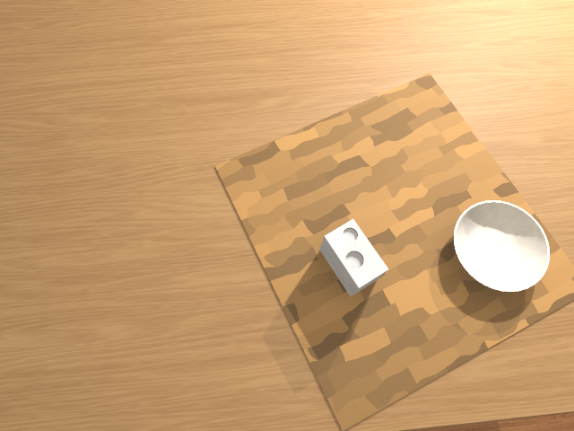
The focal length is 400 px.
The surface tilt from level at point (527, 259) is 42°.
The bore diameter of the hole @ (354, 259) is 1 in.
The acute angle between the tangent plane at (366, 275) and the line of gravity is 90°.
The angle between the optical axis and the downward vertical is 20°.
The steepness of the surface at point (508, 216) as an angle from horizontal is 49°.
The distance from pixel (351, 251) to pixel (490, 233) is 9 in.
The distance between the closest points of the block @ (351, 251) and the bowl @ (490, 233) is 4 in.
